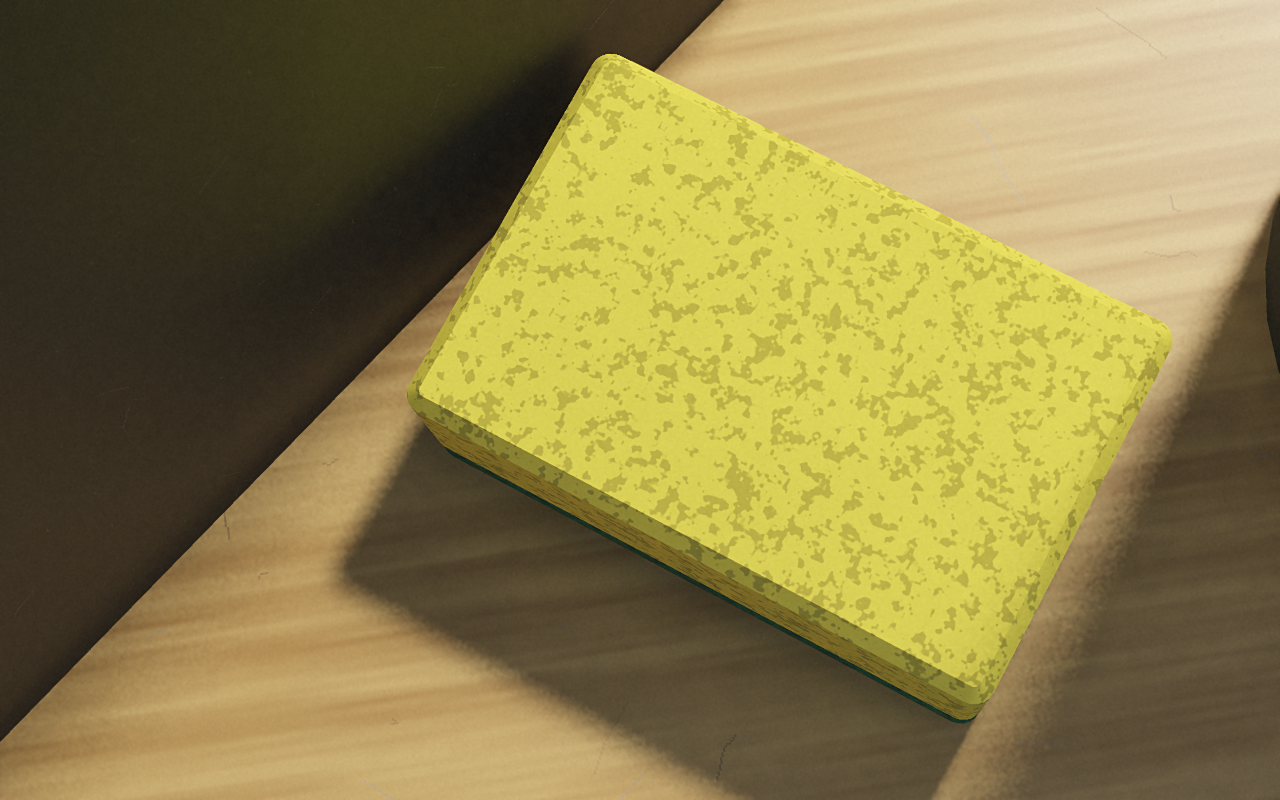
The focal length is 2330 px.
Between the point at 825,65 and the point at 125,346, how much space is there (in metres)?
0.127

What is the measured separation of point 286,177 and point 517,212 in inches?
1.87

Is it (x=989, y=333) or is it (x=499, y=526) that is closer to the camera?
(x=989, y=333)

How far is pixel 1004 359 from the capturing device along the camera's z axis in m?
0.307

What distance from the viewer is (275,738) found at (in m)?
0.338

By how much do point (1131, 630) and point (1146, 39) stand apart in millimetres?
89

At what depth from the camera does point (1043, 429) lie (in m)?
0.304

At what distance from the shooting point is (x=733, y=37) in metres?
0.356

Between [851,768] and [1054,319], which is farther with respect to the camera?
[851,768]

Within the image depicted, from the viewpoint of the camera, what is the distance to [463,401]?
0.311 meters

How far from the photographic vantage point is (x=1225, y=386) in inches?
13.33

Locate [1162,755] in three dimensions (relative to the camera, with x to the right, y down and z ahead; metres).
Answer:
(0.073, 0.050, 0.328)

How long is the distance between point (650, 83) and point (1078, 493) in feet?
0.263

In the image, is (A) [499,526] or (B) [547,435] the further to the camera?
(A) [499,526]

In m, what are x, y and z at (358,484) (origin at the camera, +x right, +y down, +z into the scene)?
(-0.042, 0.013, 0.346)

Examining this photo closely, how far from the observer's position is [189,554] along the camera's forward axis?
0.345m

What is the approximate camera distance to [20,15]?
0.207 m

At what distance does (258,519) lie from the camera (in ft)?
1.134

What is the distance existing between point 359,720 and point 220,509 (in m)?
0.037

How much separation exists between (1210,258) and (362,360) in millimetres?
126

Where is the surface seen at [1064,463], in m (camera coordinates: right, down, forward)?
(0.055, 0.008, 0.303)
